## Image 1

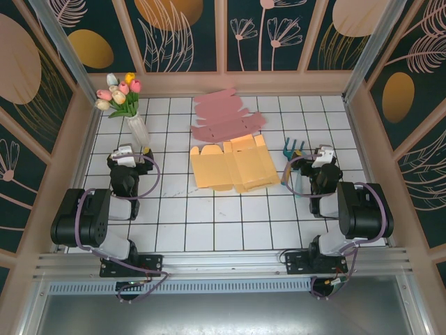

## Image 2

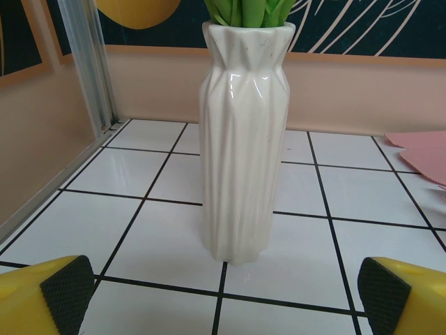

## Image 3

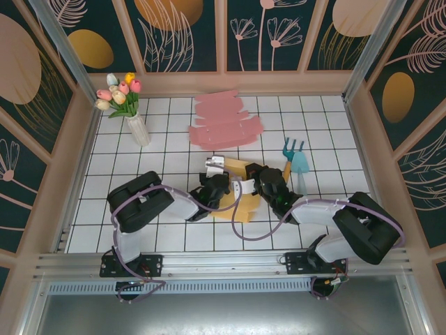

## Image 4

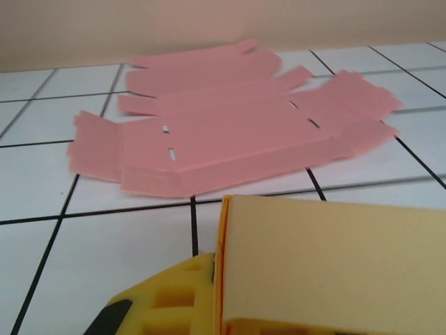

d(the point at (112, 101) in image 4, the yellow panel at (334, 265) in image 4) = 335 mm
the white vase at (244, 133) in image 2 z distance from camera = 164 mm
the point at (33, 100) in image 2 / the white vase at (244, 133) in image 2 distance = 333 mm
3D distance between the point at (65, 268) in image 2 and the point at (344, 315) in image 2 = 197 mm
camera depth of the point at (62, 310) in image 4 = 155 mm
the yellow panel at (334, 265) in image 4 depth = 61 mm
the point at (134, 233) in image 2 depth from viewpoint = 263 mm
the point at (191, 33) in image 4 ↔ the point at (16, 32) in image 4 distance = 266 mm
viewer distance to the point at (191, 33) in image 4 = 443 mm
